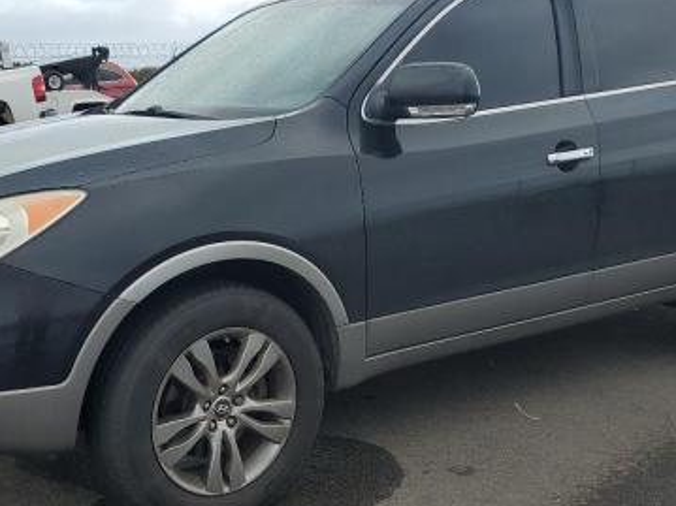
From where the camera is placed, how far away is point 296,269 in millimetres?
3321

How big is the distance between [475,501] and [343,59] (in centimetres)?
163

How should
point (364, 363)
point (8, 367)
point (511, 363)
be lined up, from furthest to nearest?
1. point (511, 363)
2. point (364, 363)
3. point (8, 367)

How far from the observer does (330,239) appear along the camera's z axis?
11.2 feet

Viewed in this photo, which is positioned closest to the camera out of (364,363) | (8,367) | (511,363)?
(8,367)

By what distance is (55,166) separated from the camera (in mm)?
3074

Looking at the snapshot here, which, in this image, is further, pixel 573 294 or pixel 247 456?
pixel 573 294

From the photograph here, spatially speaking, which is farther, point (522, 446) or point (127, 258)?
point (522, 446)

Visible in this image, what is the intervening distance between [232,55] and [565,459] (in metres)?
2.11

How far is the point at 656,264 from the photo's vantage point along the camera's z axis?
449 cm

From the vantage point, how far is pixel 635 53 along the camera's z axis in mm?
4484

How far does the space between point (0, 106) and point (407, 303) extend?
1052cm

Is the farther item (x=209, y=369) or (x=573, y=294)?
(x=573, y=294)

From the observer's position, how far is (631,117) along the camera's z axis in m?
4.31

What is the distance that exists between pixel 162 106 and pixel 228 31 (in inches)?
29.9

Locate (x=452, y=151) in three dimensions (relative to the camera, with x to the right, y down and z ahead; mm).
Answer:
(409, -361, 3728)

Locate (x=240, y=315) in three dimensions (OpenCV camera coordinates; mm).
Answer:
(-303, 192, 3196)

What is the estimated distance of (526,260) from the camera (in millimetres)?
3977

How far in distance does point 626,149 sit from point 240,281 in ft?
5.99

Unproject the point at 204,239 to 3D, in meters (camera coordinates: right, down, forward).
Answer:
(-0.40, -0.04, 3.14)

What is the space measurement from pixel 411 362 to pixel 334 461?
487 mm

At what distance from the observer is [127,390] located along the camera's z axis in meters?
3.01

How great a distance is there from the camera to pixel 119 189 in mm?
3048
